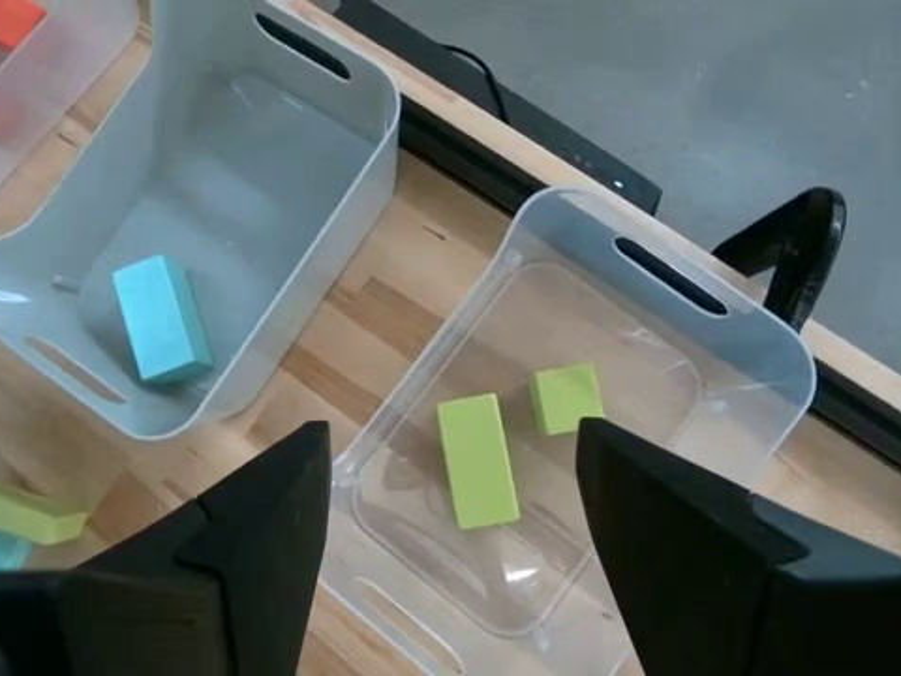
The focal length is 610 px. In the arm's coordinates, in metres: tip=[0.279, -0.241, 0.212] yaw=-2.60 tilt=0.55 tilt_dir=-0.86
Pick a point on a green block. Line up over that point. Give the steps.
Green block: at (481, 491)
Where the gripper would land: (466, 447)
Error right in the image: about 0.006 m
Error up in the image: about -0.020 m
Image right, in the arm's axes = (cos(yaw), sin(yaw)) = (cos(-2.60), sin(-2.60)) = (-0.857, -0.516)
Image up, in the arm's axes = (-sin(yaw), cos(yaw)) = (0.516, -0.857)
Move = error right * image right + error up * image up = 0.006 * (-0.857, -0.516) + (-0.020) * (0.516, -0.857) = (-0.015, 0.014) m
Target = tip + move = (0.279, -0.241) + (-0.015, 0.014) = (0.264, -0.227) m
Distance to move = sqrt((-0.015)^2 + 0.014^2) = 0.021 m
Lined up before the move (within 0.02 m)? 0.021 >= 0.02, so no
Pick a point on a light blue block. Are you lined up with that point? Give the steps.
Light blue block: at (156, 301)
Where the gripper would land: (466, 447)
Error right in the image: about -0.158 m
Error up in the image: about 0.074 m
Image right, in the arm's axes = (cos(yaw), sin(yaw)) = (cos(-2.60), sin(-2.60)) = (-0.857, -0.516)
Image up, in the arm's axes = (-sin(yaw), cos(yaw)) = (0.516, -0.857)
Move = error right * image right + error up * image up = -0.158 * (-0.857, -0.516) + 0.074 * (0.516, -0.857) = (0.174, 0.018) m
Target = tip + move = (0.279, -0.241) + (0.174, 0.018) = (0.453, -0.223) m
Distance to move = sqrt(0.174^2 + 0.018^2) = 0.175 m
Lined up (within 0.02 m)? 0.175 >= 0.02, so no
